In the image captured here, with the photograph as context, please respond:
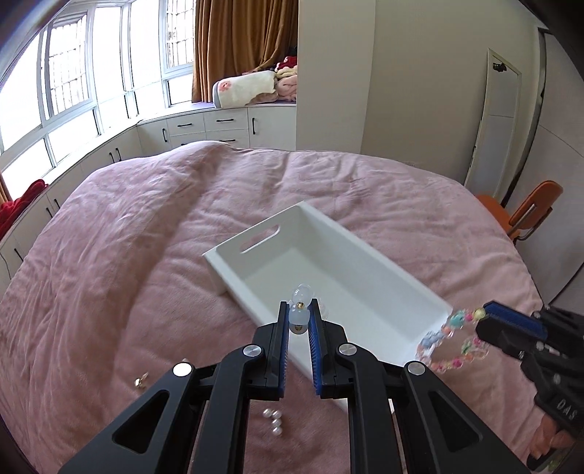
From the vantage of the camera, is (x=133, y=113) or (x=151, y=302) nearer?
(x=151, y=302)

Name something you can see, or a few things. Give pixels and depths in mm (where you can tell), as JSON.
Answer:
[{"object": "white tray", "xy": [369, 263], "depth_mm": 307}, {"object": "orange chair", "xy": [526, 211]}, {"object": "white bead bracelet", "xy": [299, 313]}, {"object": "small gold earring", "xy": [140, 381], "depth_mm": 223}]

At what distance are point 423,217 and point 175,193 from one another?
0.62 m

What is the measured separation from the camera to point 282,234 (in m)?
0.38

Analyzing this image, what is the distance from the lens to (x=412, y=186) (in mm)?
594

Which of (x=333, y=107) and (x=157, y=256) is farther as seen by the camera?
(x=333, y=107)

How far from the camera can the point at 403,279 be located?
0.27 meters

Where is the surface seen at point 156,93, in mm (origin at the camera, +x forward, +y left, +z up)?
(1680, 1550, 1778)

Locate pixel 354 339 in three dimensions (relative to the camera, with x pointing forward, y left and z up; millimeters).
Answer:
(313, -91, -133)

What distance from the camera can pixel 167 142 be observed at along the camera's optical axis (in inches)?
59.99

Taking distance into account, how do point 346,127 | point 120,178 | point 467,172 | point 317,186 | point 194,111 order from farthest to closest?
1. point 194,111
2. point 467,172
3. point 346,127
4. point 120,178
5. point 317,186

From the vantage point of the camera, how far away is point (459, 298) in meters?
0.34

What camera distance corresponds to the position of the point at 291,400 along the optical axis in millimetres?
247

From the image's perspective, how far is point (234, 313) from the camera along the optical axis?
0.33 m

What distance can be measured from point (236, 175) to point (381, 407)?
2.063 ft

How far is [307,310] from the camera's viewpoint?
0.11m

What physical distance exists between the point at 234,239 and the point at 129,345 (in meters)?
0.24

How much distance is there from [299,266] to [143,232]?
1.070ft
